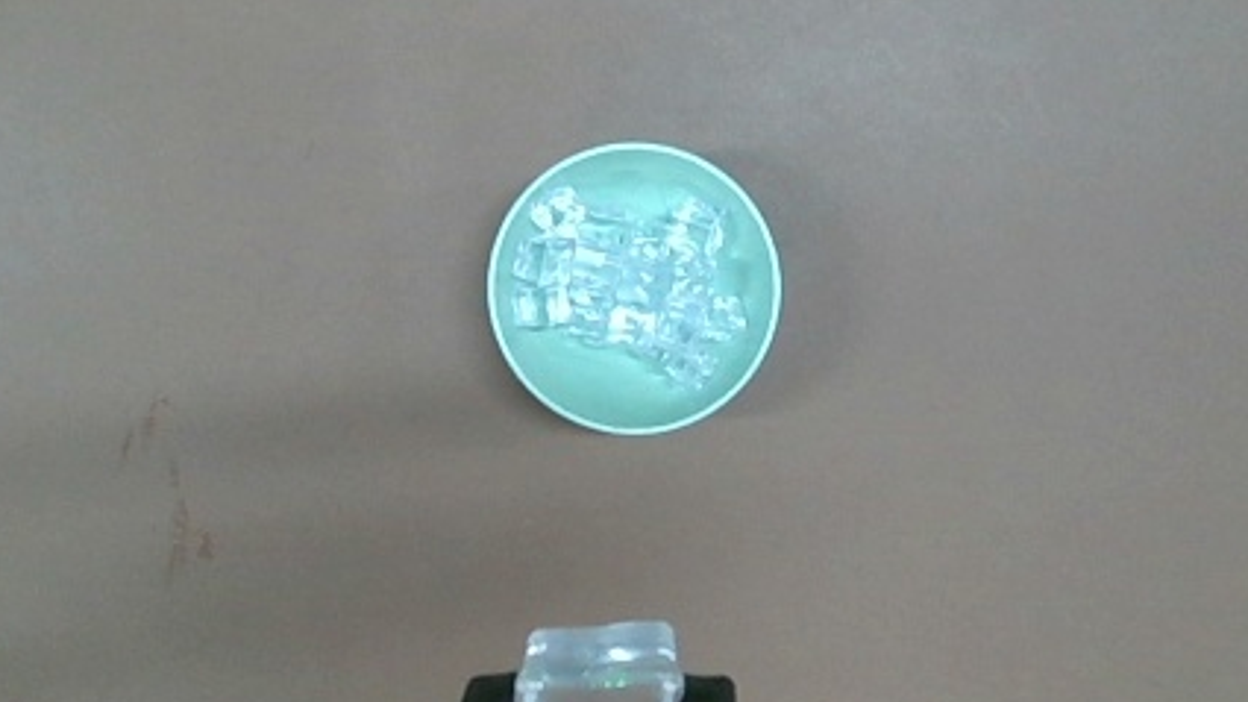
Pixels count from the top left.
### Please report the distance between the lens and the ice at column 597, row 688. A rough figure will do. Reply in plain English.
The ice at column 597, row 688 sits about 0.15 m away.

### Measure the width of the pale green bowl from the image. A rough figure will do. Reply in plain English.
I'd say 0.14 m.

